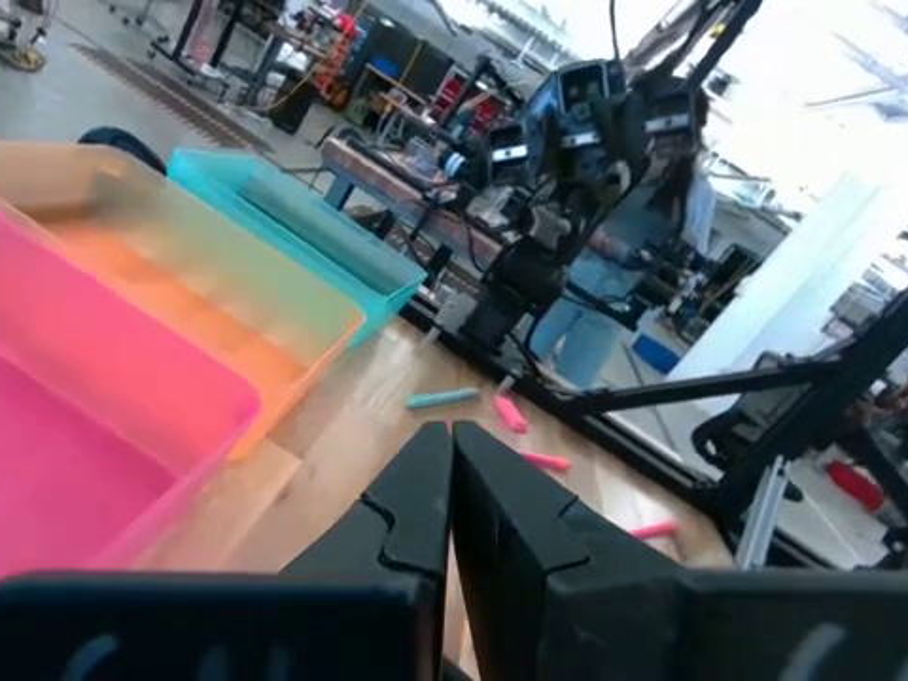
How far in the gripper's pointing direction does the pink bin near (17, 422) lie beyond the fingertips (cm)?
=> 17.1 cm
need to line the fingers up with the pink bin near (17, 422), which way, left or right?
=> Left
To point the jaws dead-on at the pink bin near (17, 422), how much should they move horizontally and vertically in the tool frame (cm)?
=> 20.0 cm to the left / 8.2 cm down
